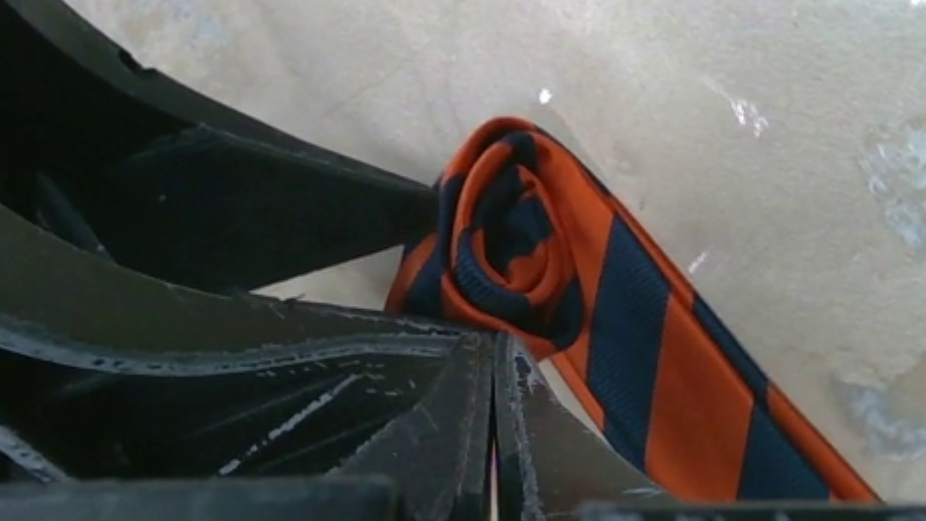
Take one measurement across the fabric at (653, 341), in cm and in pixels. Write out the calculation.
True span ≈ 11.3 cm
Edge pixels: (439, 202), (854, 471)
Apparent span = √((854 − 439)² + (471 − 202)²) = 495 px
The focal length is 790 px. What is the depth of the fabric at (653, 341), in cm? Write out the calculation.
Distance = focal length × true span / apparent span = 790 × 11.3 / 495 = 18.0 cm
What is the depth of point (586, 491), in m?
0.078
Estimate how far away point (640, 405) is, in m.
0.194
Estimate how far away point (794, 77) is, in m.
0.180
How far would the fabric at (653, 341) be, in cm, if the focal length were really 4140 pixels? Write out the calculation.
Distance = focal length × true span / apparent span = 4140 × 11.3 / 495 = 94.5 cm
